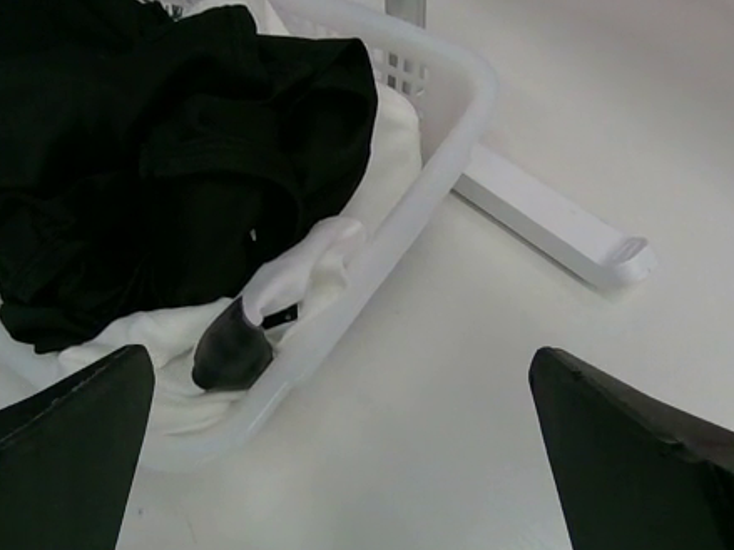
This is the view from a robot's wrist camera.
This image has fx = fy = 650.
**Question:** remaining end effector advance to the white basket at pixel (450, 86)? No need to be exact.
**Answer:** That'd be 9in.

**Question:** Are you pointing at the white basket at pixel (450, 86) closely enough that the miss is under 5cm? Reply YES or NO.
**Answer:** NO

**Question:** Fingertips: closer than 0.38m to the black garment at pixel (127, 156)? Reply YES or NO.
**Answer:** YES

